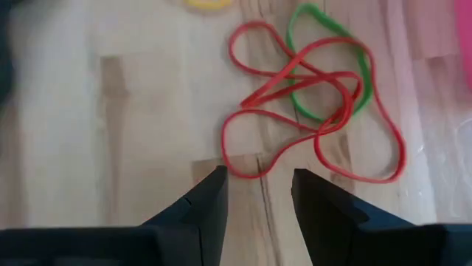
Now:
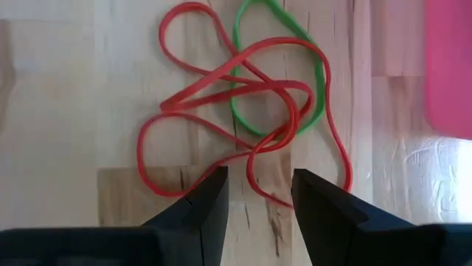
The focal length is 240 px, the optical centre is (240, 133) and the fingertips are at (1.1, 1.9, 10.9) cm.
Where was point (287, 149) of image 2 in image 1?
[344, 130]
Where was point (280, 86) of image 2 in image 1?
[332, 77]
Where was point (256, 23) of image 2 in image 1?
[305, 30]
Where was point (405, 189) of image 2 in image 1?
[460, 159]
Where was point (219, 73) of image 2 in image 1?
[281, 73]
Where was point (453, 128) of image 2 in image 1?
out of view
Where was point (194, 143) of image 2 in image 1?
[265, 133]
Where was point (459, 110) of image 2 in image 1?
out of view
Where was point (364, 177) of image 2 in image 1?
[417, 150]
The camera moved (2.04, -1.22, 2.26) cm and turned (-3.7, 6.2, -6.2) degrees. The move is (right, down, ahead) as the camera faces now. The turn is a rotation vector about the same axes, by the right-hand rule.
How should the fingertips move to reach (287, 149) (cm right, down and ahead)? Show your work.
Match in image 1: (344, 130)
Lens distortion: small
Corrected for the turn = (344, 130) rotated by (3.7, -6.2, 6.2) degrees = (315, 124)
Parallax in x = 315 − 287 = 28 px
Pixels from centre = 315 − 240 = 75 px
Depth = (focal length × move right − pixels from centre × move ahead) / parallax = (240 × 2.04 − 75 × 2.26) / 28 = (489.6 − 169.5) / 28 = 320.1 / 28 = 11.4 cm
Right of the camera = (x − centre x) × depth / focal length = (287 − 240) × 11.4 / 240 = 2.2 cm
Down from the camera = (y − centre y) × depth / focal length = (149 − 133) × 11.4 / 240 = 0.8 cm
From the fingertips = (right, down, depth) − fingertips = (2.2, 0.8, 11.4) − (1.1, 1.9, 10.9) = (1.1, -1.1, 0.5) cm
Would closing now pinch that exact spot? maybe
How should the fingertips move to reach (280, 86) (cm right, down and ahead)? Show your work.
Match in image 1: (332, 77)
Lens distortion: small
Corrected for the turn = (332, 77) rotated by (3.7, -6.2, 6.2) degrees = (311, 71)
Parallax in x = 311 − 280 = 31 px
Pixels from centre = 311 − 240 = 71 px
Depth = (focal length × move right − pixels from centre × move ahead) / parallax = (240 × 2.04 − 71 × 2.26) / 31 = (489.6 − 160.46) / 31 = 329.14 / 31 = 10.6 cm
Right of the camera = (x − centre x) × depth / focal length = (280 − 240) × 10.6 / 240 = 1.8 cm
Down from the camera = (y − centre y) × depth / focal length = (86 − 133) × 10.6 / 240 = -2.1 cm
From the fingertips = (right, down, depth) − fingertips = (1.8, -2.1, 10.6) − (1.1, 1.9, 10.9) = (0.7, -4.0, -0.3) cm
Would closing now pinch that exact spot? no
